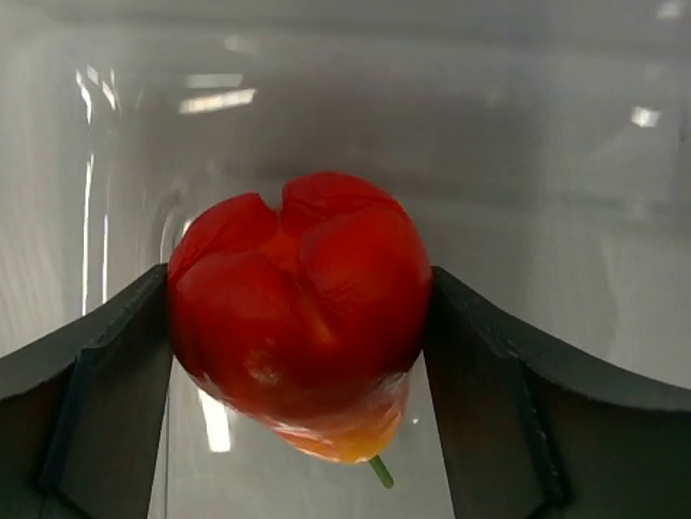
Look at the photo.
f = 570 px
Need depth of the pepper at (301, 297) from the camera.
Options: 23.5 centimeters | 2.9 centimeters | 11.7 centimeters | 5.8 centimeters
11.7 centimeters

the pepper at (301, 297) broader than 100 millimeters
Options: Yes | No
No

